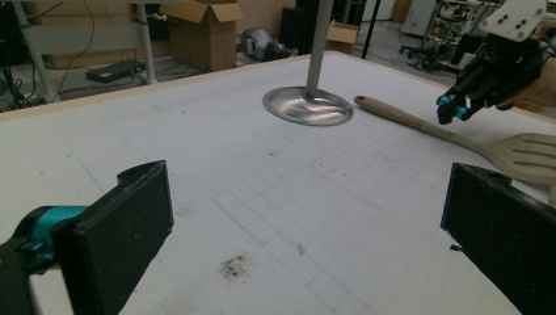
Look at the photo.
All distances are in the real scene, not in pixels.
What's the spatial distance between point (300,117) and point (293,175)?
Just about 13.8cm.

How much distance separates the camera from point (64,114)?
36.8cm from the camera.

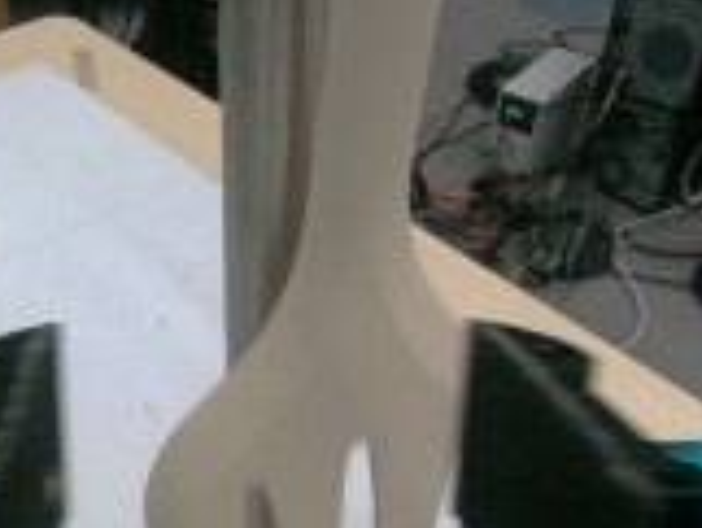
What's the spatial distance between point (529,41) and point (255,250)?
Just about 210.7cm.

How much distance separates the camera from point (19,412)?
8.3cm from the camera.

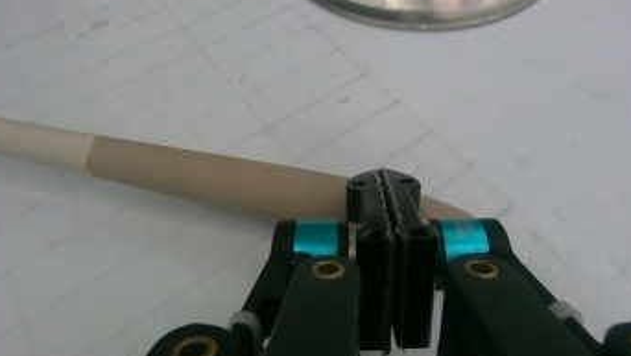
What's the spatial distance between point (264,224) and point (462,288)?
Just about 7.7cm.

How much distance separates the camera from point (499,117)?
14.6cm from the camera.

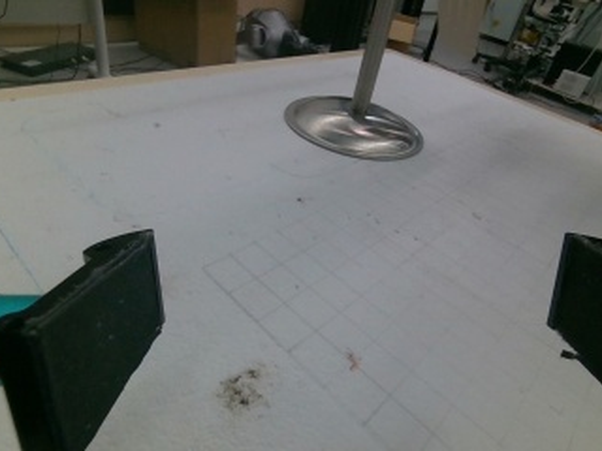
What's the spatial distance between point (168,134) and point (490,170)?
Just about 31.1cm.

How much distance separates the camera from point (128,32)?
221.5cm from the camera.

